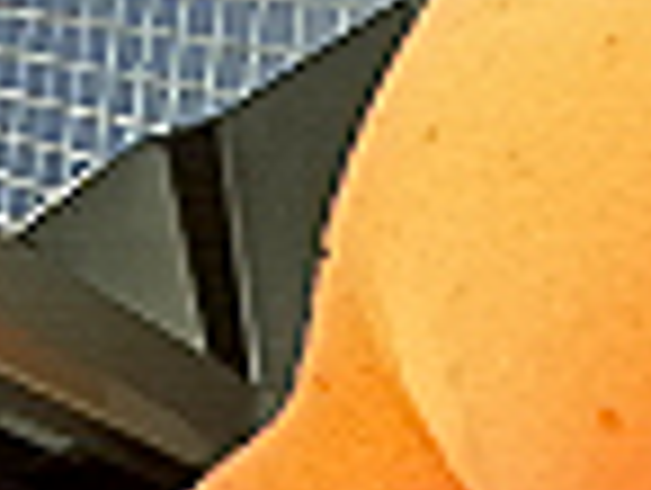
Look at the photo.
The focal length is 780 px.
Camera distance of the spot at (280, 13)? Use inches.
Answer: It's roughly 30.7 inches from the lens.
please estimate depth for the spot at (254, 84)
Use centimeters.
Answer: 80.4 centimeters.
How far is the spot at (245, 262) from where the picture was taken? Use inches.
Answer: Roughly 19.7 inches.
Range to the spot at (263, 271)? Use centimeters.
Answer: Maybe 49.0 centimeters.
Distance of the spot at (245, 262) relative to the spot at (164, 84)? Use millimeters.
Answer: approx 438 millimeters
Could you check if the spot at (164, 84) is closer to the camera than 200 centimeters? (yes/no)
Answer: Yes.
